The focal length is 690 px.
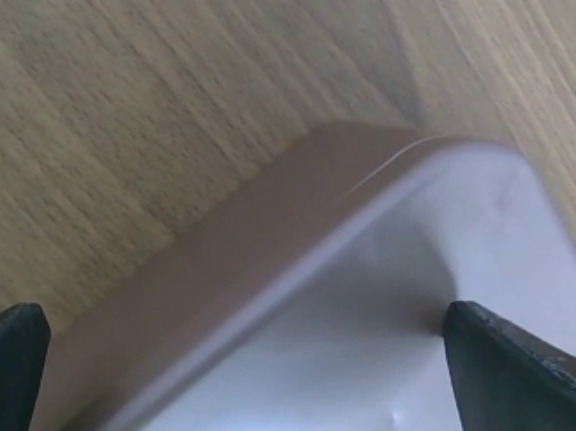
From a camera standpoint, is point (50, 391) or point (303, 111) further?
point (303, 111)

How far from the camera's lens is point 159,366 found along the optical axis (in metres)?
0.128

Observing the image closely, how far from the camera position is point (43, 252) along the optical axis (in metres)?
0.179

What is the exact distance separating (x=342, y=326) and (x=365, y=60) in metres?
0.096

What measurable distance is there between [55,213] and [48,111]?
0.027 m

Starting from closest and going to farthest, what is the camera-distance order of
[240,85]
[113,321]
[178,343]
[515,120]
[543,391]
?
[543,391] < [178,343] < [113,321] < [240,85] < [515,120]

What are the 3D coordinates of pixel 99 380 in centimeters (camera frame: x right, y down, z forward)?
(-3.8, 3.3, 13.5)

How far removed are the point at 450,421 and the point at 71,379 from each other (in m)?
0.083

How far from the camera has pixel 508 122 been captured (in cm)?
22.8

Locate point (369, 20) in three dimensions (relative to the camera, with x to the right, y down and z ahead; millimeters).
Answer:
(23, -56, 202)

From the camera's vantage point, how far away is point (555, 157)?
0.238 metres

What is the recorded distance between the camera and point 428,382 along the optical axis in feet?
0.483

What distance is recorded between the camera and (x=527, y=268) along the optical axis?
15.2 centimetres

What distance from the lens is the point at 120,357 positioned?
13.9cm

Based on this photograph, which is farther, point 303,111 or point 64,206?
point 303,111

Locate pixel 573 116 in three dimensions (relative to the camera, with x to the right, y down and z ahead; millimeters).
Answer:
(96, -33, 238)

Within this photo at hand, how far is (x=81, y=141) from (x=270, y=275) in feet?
0.242

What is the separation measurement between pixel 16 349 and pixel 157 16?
0.094 meters

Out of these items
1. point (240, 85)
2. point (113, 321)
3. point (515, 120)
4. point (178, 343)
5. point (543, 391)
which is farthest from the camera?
point (515, 120)

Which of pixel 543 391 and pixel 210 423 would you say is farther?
pixel 210 423

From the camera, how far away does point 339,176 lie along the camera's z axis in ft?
0.502

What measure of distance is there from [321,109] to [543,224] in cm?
7.6

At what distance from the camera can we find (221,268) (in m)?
0.150
